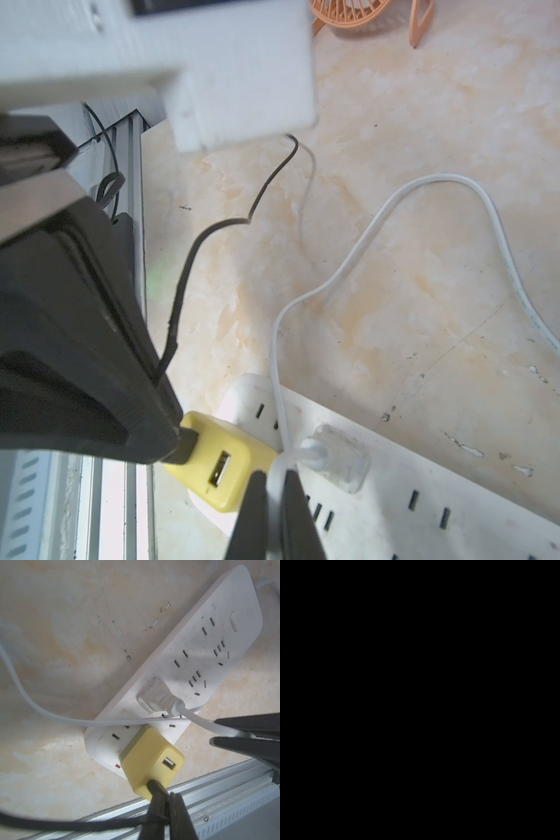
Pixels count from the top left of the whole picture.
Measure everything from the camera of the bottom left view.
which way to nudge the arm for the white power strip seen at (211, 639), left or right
right
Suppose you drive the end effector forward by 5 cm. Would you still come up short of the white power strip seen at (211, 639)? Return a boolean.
true
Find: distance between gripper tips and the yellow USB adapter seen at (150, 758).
roughly 29 mm
